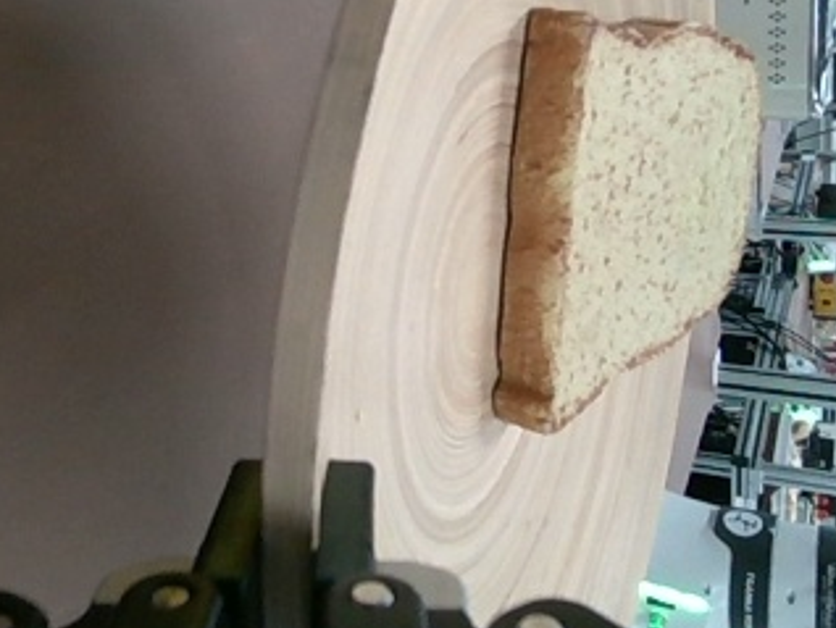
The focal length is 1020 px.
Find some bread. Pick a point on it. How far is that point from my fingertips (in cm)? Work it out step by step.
Where the fingertips would meet: at (296, 559), depth: about 16.4 cm
Bread: at (634, 148), depth: about 27.9 cm
Ahead = object depth - fingertip depth = 27.9 - 16.4 = 11.5 cm
Right of the fingertips: about 8.5 cm
Down from the fingertips: about -6.9 cm
Distance = sqrt(ahead^2 + right^2 + down^2) = sqrt(11.5^2 + 8.5^2 + (-6.9)^2) = 15.9 cm
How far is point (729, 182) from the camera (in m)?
0.326
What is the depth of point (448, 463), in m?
0.249
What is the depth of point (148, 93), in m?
0.346
